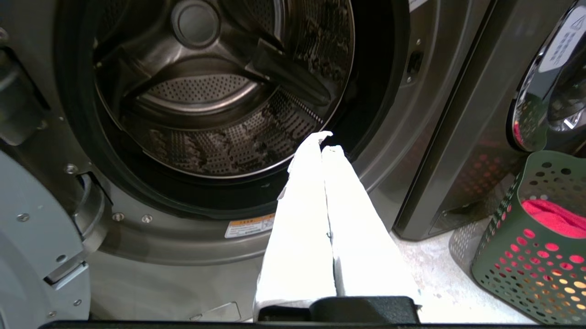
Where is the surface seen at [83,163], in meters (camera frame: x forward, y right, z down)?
(0.309, -0.220, -0.005)

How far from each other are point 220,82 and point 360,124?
0.47 m

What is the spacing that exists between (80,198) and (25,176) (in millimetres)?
91

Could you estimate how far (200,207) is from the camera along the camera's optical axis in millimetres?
427

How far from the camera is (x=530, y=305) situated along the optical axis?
0.69 metres

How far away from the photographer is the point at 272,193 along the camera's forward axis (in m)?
0.51

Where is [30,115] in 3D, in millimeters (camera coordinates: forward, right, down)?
(249, -221, -44)

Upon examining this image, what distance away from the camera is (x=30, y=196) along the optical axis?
23.2cm

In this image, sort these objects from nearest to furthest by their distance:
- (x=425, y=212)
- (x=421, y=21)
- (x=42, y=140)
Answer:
(x=42, y=140) < (x=421, y=21) < (x=425, y=212)

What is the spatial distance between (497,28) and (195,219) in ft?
1.75

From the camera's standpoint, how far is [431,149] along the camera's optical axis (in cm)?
64.0

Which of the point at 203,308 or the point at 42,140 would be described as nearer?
the point at 42,140

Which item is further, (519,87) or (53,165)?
(519,87)

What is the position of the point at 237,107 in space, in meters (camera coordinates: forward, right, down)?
(0.838, -0.158, -0.171)

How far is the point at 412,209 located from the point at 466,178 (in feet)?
0.48

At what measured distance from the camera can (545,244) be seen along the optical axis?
56.3cm

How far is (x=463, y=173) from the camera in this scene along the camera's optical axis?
66.1 centimetres

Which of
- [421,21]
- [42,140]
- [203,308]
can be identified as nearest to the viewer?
[42,140]

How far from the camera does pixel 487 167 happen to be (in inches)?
27.11

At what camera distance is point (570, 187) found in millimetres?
719

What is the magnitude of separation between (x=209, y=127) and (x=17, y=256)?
0.59 metres

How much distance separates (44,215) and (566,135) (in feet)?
3.18

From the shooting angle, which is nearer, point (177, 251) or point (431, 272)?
point (177, 251)
